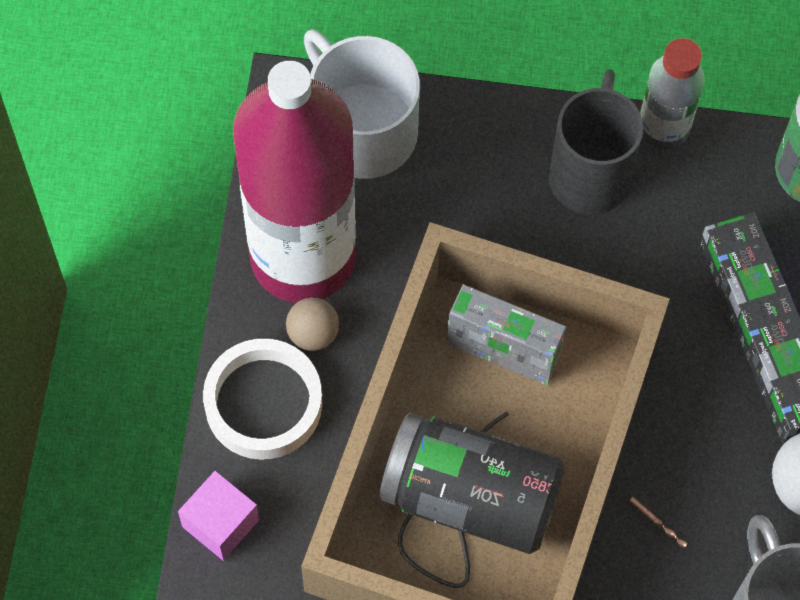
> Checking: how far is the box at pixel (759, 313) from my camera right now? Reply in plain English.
Seen from the camera, the box at pixel (759, 313) lies at a depth of 1.79 m.
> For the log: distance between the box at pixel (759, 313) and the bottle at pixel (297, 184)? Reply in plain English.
The actual distance between the box at pixel (759, 313) and the bottle at pixel (297, 184) is close to 0.41 m.
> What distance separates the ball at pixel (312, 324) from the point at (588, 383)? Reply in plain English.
The actual distance between the ball at pixel (312, 324) and the point at (588, 383) is close to 0.23 m.
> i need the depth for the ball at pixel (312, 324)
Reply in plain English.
The ball at pixel (312, 324) sits 1.78 m from the camera.
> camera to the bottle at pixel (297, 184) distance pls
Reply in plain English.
The z-distance from the camera to the bottle at pixel (297, 184) is 1.62 m.
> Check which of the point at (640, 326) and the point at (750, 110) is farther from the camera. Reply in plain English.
Between the point at (640, 326) and the point at (750, 110), the more distant from the lens is the point at (750, 110).
